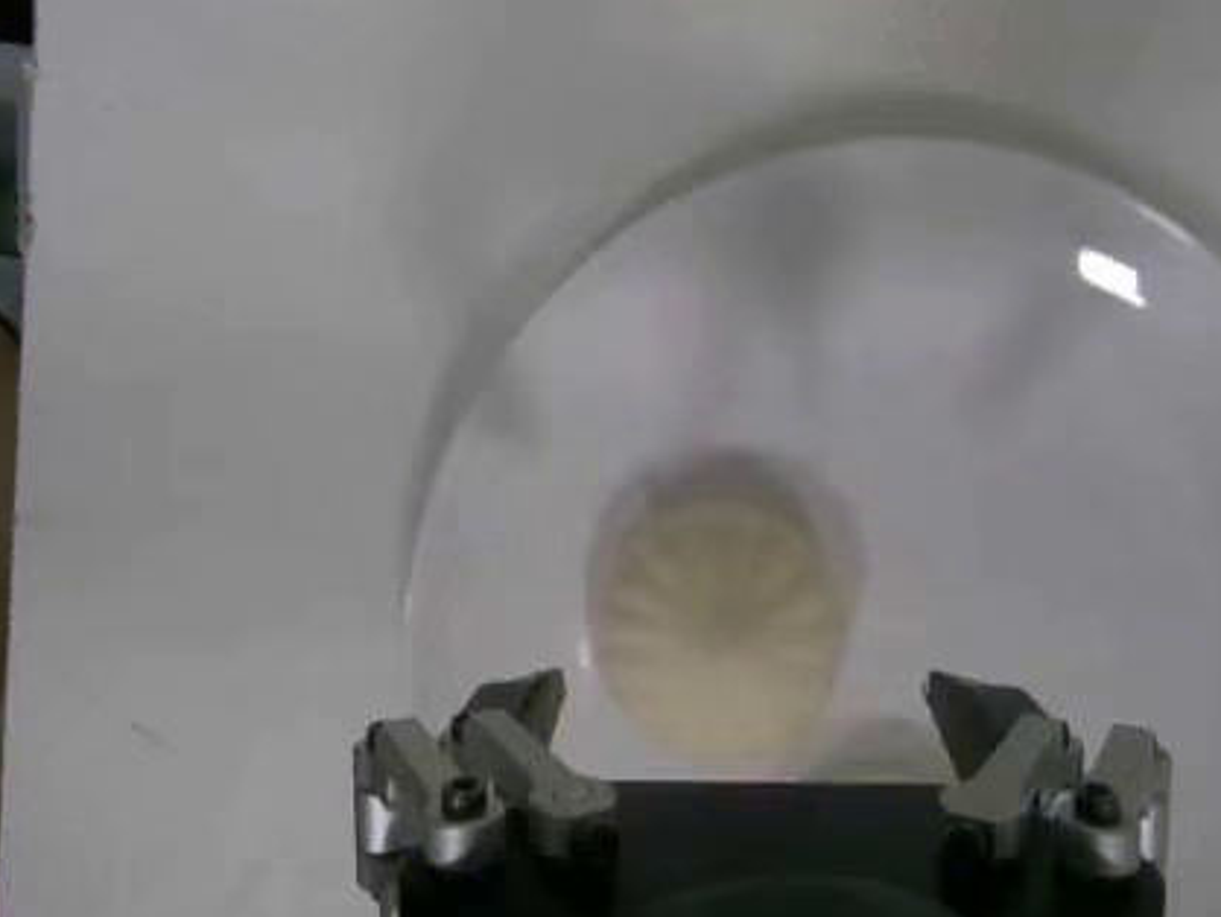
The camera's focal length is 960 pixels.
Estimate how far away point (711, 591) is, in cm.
30.4
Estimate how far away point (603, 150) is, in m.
0.30
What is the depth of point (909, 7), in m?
0.30
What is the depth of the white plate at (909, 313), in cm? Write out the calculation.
Physical size ≈ 19.6 cm
Edges: (850, 748), (1065, 168)
Size in the image = √((1065 - 850)² + (748 - 168)²) = 619 px
Distance = focal length × physical size / size in the image = 960 × 19.6 / 619 = 30.4 cm
